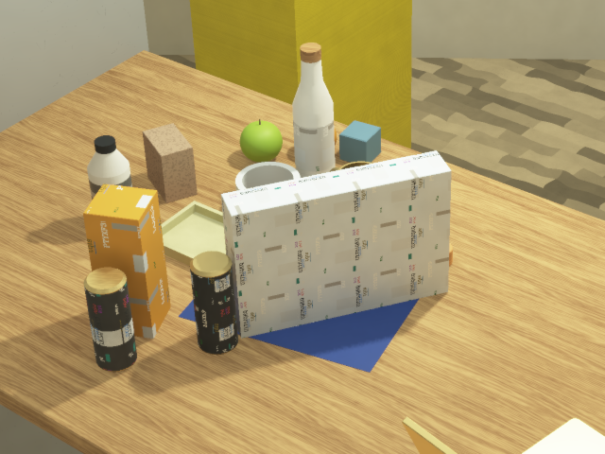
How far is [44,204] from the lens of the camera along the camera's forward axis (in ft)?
7.020

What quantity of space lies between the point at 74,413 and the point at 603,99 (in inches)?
107.81

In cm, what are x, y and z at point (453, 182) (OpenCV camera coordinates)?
(22.8, -6.8, 214.8)

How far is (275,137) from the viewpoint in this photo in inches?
85.89

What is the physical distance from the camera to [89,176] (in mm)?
2031

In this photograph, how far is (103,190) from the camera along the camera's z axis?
181.8 cm

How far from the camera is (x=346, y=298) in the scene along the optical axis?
6.169 ft

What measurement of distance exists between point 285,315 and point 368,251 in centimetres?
13.8

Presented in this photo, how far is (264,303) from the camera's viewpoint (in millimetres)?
1843

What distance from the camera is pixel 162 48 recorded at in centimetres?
448.1

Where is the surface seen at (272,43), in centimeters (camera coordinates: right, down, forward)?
(-6.6, -41.0, 317.7)

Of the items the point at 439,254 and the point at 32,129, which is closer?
the point at 439,254

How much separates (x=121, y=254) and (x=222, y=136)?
0.521 metres

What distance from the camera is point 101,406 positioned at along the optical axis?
1770 millimetres

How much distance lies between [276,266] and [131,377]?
9.15 inches

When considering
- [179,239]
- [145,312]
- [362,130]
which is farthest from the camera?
[362,130]

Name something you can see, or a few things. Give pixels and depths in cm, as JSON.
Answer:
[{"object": "can", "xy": [214, 302], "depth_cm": 178.6}]

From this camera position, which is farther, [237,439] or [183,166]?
[183,166]
